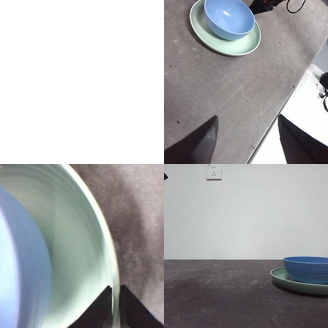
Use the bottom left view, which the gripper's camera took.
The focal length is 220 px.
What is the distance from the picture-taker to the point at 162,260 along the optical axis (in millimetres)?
129

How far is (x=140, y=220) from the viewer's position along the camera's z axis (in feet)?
0.443

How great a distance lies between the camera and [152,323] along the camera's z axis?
0.079m

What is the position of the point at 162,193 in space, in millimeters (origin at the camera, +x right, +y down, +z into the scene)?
(49, -33, 129)

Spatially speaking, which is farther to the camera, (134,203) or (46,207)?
(46,207)

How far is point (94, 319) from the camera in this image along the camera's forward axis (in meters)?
0.087

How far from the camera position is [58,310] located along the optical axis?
15.7 centimetres

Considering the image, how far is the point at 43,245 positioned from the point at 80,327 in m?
0.071

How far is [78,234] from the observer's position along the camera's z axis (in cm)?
14.8

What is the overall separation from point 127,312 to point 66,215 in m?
0.082

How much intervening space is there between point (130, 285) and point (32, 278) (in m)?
0.060

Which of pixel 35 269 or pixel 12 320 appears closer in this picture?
pixel 35 269

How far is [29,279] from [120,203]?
72mm

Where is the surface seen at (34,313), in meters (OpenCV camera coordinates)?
(-0.024, 0.034, 0.118)

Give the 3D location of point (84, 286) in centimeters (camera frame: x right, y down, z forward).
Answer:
(0.2, 2.7, 14.8)

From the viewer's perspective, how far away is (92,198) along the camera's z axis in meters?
0.119

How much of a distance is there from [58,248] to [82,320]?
76 mm

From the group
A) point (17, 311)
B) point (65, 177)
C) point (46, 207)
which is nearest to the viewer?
point (17, 311)

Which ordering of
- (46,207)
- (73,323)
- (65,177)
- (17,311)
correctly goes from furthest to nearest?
(46,207) → (65,177) → (17,311) → (73,323)

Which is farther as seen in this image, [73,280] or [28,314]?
[73,280]

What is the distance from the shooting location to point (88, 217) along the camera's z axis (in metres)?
0.139

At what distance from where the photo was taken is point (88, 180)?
5.97 inches
